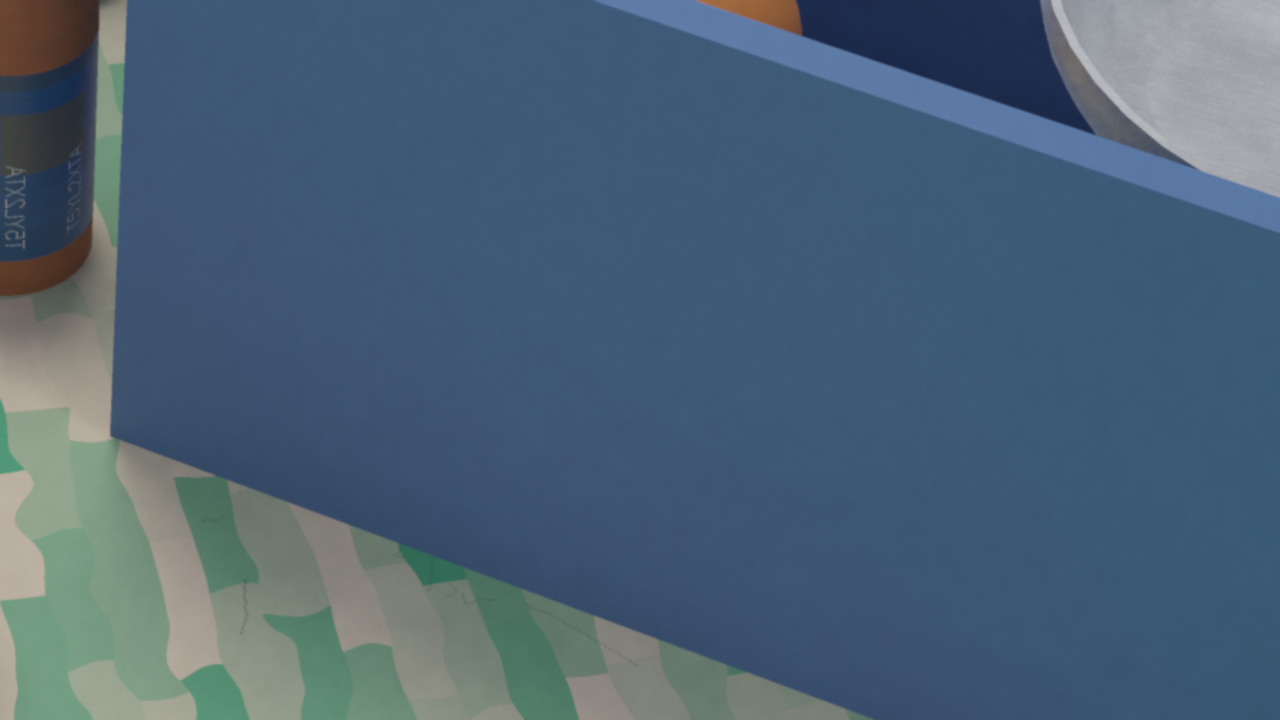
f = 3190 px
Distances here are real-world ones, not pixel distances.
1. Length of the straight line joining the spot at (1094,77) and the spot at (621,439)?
167 mm
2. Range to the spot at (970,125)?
791 mm
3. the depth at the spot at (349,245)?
890 mm
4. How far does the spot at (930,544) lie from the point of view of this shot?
886 mm
